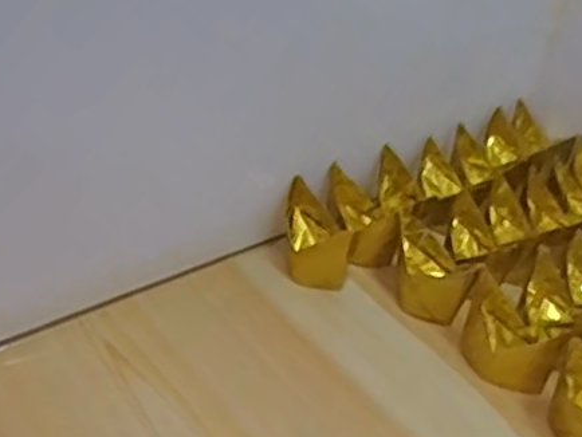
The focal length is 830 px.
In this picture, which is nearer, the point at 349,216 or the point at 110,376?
the point at 110,376

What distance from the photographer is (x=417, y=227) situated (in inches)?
18.30

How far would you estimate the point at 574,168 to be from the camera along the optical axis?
0.554 m

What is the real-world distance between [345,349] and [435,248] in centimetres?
8.4

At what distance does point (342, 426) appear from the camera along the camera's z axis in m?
0.382

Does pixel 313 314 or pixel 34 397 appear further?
pixel 313 314

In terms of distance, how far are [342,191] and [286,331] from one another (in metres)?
0.103

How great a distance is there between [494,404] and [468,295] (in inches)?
2.32

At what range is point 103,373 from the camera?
39.5 centimetres

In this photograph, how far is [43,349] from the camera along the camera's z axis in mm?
403

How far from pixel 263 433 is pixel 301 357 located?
0.180ft

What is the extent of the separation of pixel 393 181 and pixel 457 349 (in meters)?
0.122

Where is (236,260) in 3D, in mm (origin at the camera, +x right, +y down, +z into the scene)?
(-31, 24, 476)

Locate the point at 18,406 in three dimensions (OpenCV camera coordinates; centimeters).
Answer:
(-12.3, 8.5, 37.6)

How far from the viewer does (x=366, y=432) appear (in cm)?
38.0

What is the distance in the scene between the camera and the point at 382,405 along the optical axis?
15.64 inches

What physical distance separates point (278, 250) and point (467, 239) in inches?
4.41

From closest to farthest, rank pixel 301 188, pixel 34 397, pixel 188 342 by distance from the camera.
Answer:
pixel 34 397 < pixel 188 342 < pixel 301 188

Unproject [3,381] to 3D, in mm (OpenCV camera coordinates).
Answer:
(-133, 75, 386)

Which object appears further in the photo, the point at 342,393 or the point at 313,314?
the point at 313,314

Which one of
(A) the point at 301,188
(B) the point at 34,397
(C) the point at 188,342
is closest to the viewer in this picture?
(B) the point at 34,397

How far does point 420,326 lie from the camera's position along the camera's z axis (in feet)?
1.492

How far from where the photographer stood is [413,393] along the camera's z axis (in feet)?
1.337
